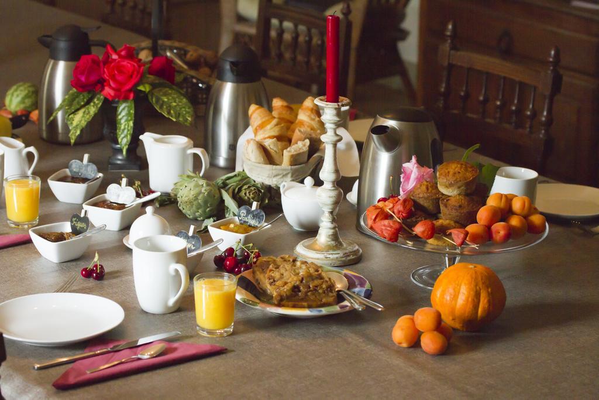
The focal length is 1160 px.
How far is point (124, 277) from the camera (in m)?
1.787
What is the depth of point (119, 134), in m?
2.180
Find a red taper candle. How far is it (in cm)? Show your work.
Location: (332, 58)
Opposite edges: (332, 15), (332, 102)
Size in the image = 102 - 15 = 87 px
Physical size: about 13.1 cm
Depth = focal length * physical size / size in the image = 1160 * 13.1 / 87 = 174.7 cm
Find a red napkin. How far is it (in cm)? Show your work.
Location: (130, 366)
Opposite edges: (52, 383), (226, 348)
Size in the image = sqrt((226 - 52)^2 + (383 - 348)^2) = 177 px
Physical size: about 23.4 cm
Depth = focal length * physical size / size in the image = 1160 * 23.4 / 177 = 153.4 cm
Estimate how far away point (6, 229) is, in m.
1.953
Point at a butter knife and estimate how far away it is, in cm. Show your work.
Location: (106, 350)
Opposite edges: (33, 368), (179, 332)
Size in the image = sqrt((179 - 33)^2 + (368 - 332)^2) = 150 px
Physical size: about 20.3 cm
Depth = focal length * physical size / size in the image = 1160 * 20.3 / 150 = 157.0 cm
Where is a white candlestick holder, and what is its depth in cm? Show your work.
Location: (329, 199)
Opposite edges: (328, 265), (331, 103)
Size in the image = sqrt((331 - 328)^2 + (265 - 103)^2) = 162 px
Physical size: about 25.7 cm
Depth = focal length * physical size / size in the image = 1160 * 25.7 / 162 = 184.0 cm
